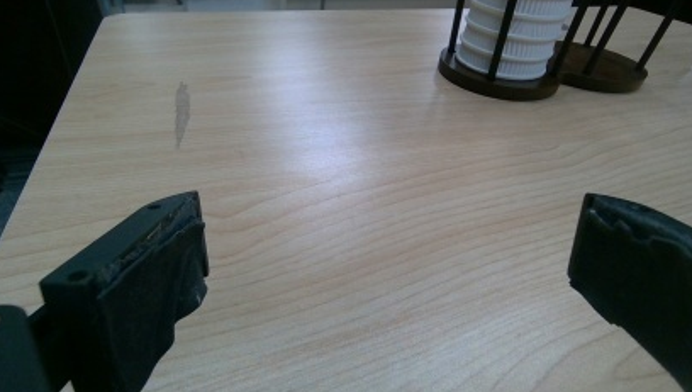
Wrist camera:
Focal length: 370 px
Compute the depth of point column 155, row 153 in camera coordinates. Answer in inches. approximately 8.3in
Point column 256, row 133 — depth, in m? approximately 0.235m
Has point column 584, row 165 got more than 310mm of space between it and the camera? no
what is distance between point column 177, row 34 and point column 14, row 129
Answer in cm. approximately 112.4cm
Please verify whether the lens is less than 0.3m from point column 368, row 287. yes
